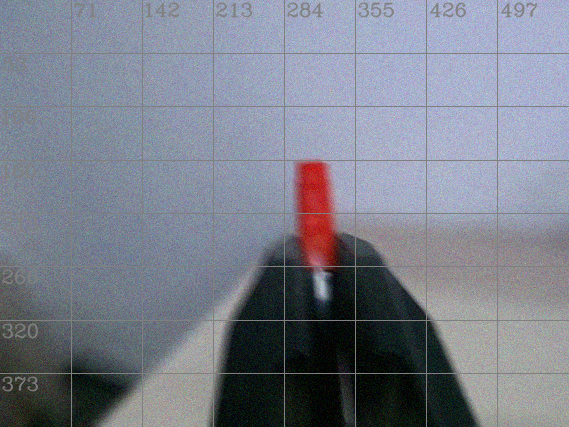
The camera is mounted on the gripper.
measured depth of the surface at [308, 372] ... 0.061m
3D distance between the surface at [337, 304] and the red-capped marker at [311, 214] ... 0.028m
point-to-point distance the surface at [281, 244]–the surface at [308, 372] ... 0.035m
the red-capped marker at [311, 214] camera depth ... 0.101m
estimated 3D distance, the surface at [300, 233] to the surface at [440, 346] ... 0.046m
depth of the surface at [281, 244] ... 0.089m
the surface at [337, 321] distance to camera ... 0.082m
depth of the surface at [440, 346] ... 0.062m
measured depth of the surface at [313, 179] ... 0.108m
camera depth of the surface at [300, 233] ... 0.098m
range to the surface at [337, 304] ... 0.084m
